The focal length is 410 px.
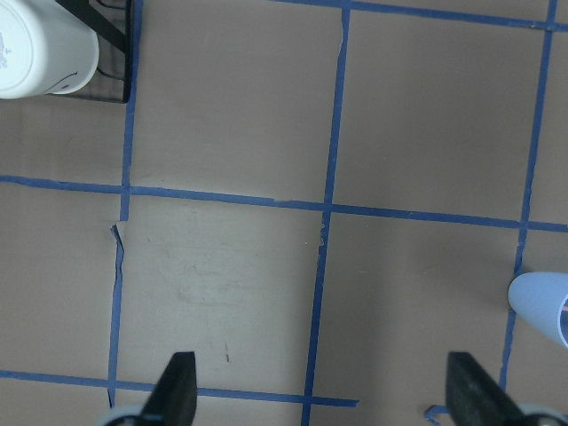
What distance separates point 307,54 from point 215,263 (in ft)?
0.89

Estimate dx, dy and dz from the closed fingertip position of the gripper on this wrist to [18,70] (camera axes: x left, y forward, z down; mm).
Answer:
(227, 167, -173)

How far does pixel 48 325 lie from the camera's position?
1.622 ft

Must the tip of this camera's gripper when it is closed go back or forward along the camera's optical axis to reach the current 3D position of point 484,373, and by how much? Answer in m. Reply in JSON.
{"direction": "back", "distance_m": 0.033}

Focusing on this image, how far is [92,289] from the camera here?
1.618ft

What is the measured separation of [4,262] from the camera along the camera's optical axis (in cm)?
48.9

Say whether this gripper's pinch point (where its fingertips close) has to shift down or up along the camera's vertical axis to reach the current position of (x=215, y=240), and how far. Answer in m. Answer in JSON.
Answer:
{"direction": "up", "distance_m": 0.026}

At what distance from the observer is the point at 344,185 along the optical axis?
19.38 inches

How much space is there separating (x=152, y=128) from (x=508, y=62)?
1.408 feet

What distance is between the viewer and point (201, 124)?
1.589 feet

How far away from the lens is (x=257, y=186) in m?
0.49

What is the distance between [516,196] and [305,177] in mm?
256

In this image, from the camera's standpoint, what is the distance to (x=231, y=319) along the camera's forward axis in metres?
0.50

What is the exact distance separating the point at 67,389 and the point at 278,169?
370mm

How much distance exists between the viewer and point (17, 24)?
31.6 centimetres

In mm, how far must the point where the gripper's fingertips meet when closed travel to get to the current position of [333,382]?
379

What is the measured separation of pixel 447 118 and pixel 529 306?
231 millimetres

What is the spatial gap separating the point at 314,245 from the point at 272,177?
0.314ft

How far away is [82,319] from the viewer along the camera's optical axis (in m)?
0.49

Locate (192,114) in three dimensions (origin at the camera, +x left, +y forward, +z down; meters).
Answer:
(0.111, 0.483, -0.117)

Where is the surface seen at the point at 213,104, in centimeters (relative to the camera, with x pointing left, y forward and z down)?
(8.6, 48.3, -13.0)

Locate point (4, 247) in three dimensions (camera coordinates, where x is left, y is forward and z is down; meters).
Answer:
(0.335, 0.488, 0.039)
